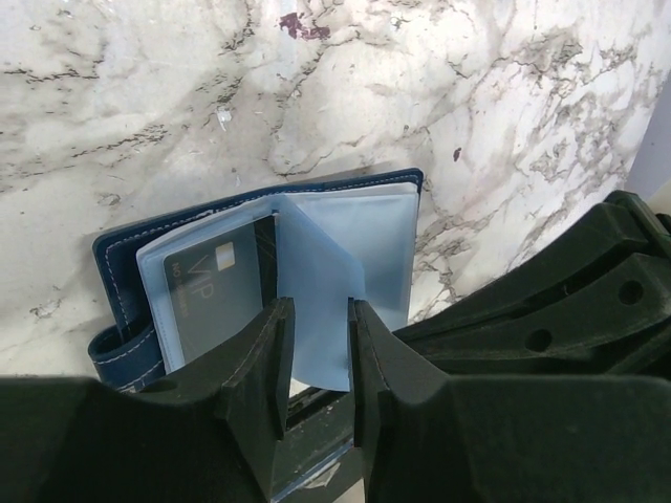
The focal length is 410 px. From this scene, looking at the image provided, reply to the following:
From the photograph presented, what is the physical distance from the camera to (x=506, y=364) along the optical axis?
6.47 inches

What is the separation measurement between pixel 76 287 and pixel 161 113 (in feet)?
0.231

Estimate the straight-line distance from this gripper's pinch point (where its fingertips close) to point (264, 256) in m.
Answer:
0.052

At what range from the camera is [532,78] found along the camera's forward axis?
0.303 m

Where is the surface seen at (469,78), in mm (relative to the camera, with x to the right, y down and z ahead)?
(80, -111, 253)

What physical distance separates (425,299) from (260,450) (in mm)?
255

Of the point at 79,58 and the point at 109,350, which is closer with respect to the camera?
the point at 79,58

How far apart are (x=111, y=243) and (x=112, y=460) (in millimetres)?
123

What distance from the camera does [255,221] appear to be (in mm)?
177

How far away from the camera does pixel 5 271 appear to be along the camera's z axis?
0.132 m

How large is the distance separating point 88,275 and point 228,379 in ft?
0.339

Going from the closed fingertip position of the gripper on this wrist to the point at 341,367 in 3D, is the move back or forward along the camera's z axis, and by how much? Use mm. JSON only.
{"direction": "forward", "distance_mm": 35}

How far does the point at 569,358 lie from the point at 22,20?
7.98 inches

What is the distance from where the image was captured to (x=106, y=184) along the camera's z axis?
5.59 inches

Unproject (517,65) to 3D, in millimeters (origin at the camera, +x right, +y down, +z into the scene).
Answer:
(124, -133, 284)

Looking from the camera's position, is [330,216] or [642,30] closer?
[330,216]

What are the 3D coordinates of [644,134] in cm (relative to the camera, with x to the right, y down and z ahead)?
(43.0, -17.2, 57.3)

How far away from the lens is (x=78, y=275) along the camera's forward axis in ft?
0.484

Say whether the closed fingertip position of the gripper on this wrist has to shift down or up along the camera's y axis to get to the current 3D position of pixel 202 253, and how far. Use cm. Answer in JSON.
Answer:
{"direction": "up", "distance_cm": 2.0}

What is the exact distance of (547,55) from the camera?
0.305m

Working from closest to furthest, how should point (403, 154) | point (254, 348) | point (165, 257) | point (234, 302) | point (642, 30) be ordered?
point (254, 348), point (165, 257), point (234, 302), point (403, 154), point (642, 30)

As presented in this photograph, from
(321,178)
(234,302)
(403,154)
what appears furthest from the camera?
(403,154)

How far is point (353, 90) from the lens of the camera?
7.77 inches

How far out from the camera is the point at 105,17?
123 mm

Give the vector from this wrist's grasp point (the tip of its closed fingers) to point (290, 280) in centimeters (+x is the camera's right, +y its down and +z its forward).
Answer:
(-1.6, -0.8, 4.6)

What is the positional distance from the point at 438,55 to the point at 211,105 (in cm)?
13.7

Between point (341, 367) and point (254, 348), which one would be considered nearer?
point (254, 348)
